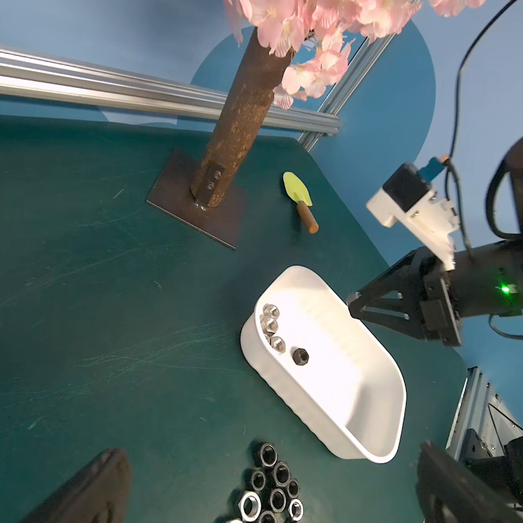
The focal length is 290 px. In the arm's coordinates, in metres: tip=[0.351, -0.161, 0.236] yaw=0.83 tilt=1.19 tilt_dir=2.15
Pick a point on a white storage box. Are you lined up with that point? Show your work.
White storage box: at (343, 393)
Spot straight below the gripper: (131, 491)
Offset right in the picture ≈ 0.262 m
Offset up in the picture ≈ 0.119 m
Picture right, in the arm's axes = (cos(yaw), sin(yaw)) = (cos(0.83), sin(0.83)) = (0.675, 0.738)
Picture up, in the arm's axes = (-sin(yaw), cos(yaw)) = (-0.738, 0.675)
Move = offset right × picture right + offset up × picture up = 0.262 × (0.675, 0.738) + 0.119 × (-0.738, 0.675) = (0.089, 0.274) m
Target = tip + move = (0.351, -0.161) + (0.089, 0.274) = (0.440, 0.113) m
Length of the move = √(0.089² + 0.274²) = 0.288 m
Lined up (within 0.02 m)? 0.288 ≥ 0.02, so no
